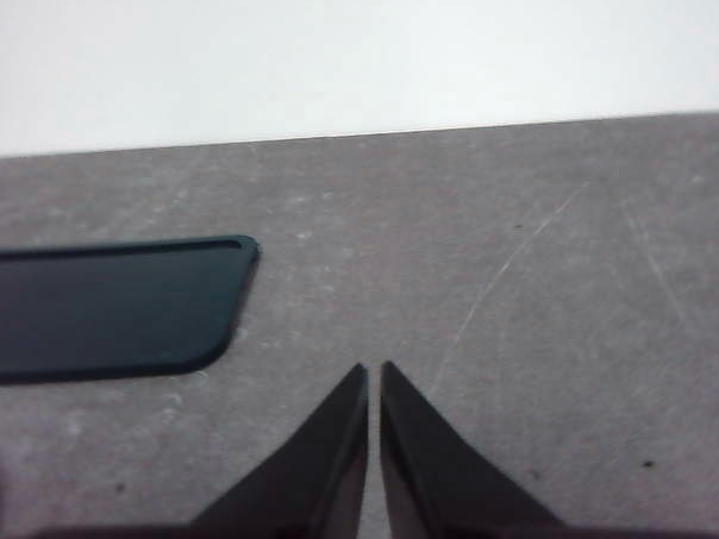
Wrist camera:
Tell the distance of the fingers tips to the black tray at x=101, y=307.
A) 278.6 cm
B) 33.0 cm
C) 136.8 cm
D) 67.1 cm
=> B) 33.0 cm
